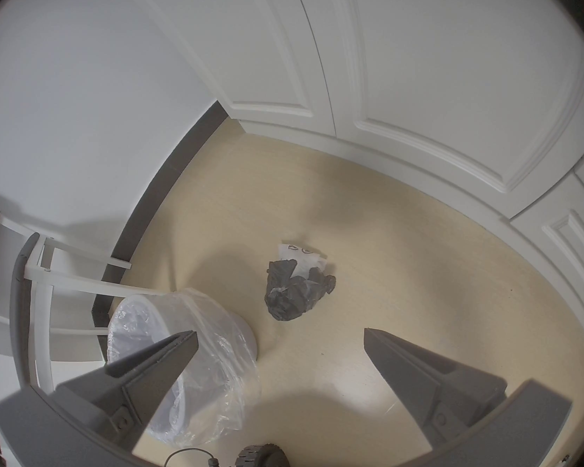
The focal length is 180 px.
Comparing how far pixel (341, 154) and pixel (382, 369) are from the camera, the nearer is pixel (382, 369).
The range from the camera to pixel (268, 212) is 478 millimetres.
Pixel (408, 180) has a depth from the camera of 376 millimetres.
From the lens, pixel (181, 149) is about 640 millimetres away.
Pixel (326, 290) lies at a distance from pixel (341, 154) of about 348 millimetres.
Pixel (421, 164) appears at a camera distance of 297 millimetres.
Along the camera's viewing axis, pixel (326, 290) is 304 millimetres out.
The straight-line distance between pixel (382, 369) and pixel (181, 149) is 871 millimetres.
